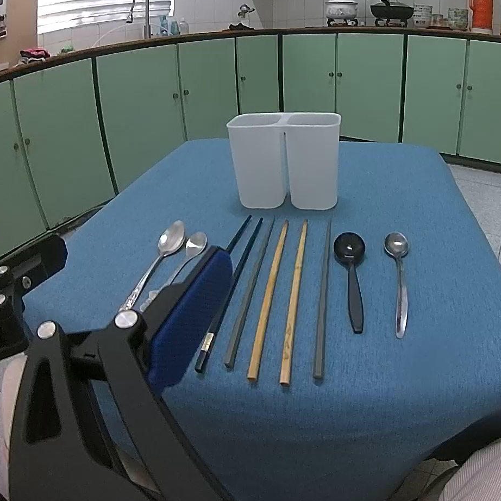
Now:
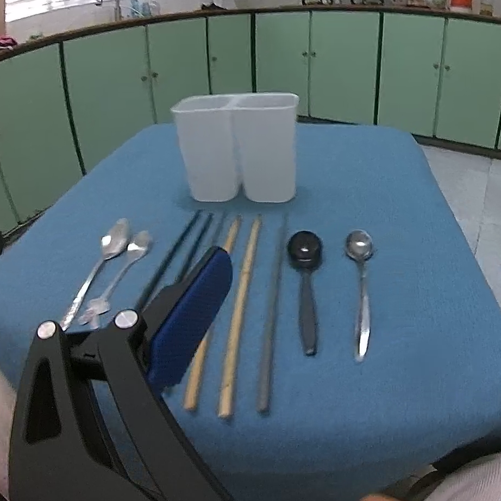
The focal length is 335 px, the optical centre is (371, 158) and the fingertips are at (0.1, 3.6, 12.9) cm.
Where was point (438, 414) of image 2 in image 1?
[466, 383]
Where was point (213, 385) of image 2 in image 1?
[272, 359]
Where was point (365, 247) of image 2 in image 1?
[402, 246]
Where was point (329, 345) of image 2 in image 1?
[374, 325]
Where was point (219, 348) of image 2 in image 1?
[277, 329]
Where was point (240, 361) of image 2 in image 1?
[296, 339]
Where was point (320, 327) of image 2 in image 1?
[366, 311]
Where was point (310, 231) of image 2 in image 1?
[354, 233]
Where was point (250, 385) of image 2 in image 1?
[306, 358]
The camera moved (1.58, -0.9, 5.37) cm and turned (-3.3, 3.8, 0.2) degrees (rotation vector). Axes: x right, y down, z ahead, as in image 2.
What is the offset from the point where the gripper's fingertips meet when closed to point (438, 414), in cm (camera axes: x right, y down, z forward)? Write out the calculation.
Same point in image 1: (466, 383)
Lens distortion: too large to triangulate
Estimated depth: about 16.9 cm
Right of the camera: about 4.4 cm
Down from the camera: about 16.8 cm
From the fingertips = (right, down, depth) - fingertips = (4.4, 16.8, 16.9) - (0.1, 3.6, 12.9) = (4.3, 13.2, 4.0) cm
Between the fingers? no
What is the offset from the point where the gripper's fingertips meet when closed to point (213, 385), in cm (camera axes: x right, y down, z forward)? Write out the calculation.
Same point in image 1: (272, 359)
Lens distortion: too large to triangulate
Estimated depth: about 17.2 cm
Right of the camera: about -10.9 cm
Down from the camera: about 15.6 cm
From the fingertips = (right, down, depth) - fingertips = (-10.9, 15.6, 17.2) - (0.1, 3.6, 12.9) = (-11.0, 12.0, 4.3) cm
Between the fingers? no
